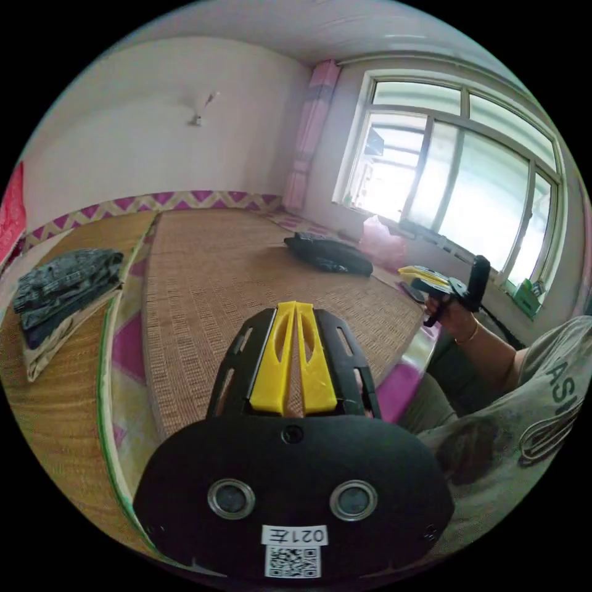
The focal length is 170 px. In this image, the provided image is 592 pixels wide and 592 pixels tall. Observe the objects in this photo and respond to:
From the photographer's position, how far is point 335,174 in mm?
1457

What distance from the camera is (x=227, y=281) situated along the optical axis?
521mm

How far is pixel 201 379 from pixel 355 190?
1901 mm

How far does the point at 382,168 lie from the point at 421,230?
0.745 m

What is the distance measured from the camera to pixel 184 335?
31.7 cm

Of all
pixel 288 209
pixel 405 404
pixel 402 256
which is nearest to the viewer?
pixel 405 404

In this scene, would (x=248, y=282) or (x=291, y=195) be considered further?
(x=291, y=195)

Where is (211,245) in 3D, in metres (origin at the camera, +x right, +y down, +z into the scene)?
(-0.419, -0.260, 0.738)

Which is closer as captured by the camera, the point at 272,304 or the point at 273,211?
the point at 272,304

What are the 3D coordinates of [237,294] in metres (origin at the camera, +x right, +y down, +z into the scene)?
(-0.178, -0.017, 0.480)

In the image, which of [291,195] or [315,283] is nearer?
[315,283]

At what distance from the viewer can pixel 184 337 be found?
12.37 inches

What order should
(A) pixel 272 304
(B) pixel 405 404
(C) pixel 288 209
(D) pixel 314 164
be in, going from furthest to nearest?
(C) pixel 288 209 → (D) pixel 314 164 → (A) pixel 272 304 → (B) pixel 405 404

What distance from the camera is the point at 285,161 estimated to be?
168.3cm

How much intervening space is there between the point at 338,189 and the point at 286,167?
0.768 m

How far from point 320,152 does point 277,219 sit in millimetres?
944

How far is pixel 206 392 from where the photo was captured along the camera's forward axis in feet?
0.789

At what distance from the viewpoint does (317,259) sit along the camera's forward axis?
747mm

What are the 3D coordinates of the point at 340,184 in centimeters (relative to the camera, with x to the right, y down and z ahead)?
(40.4, -115.3, 149.6)

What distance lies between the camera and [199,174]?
50.79 inches

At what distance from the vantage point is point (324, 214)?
1698 millimetres

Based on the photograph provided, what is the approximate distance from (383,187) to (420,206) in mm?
409

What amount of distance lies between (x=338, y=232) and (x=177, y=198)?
5.415 feet
